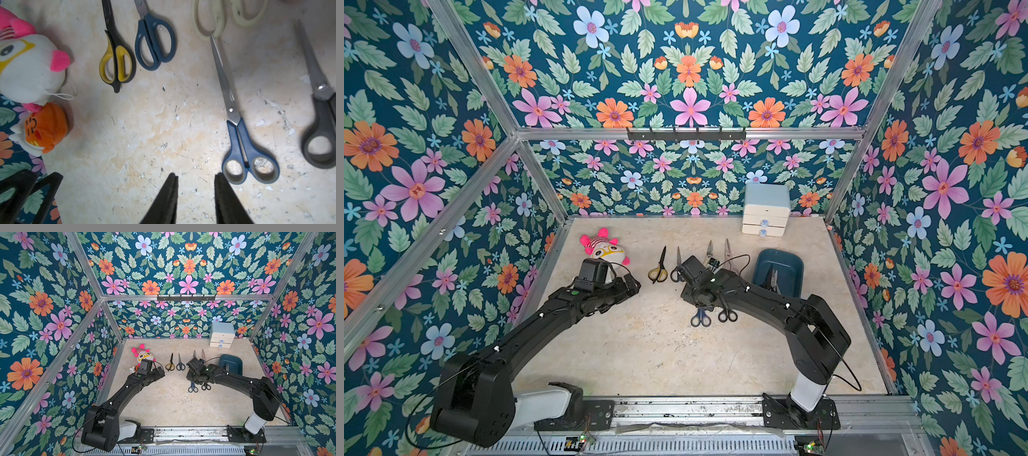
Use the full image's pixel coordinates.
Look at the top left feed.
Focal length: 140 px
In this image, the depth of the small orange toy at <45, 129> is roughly 10.7in.
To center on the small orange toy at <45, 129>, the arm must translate left.
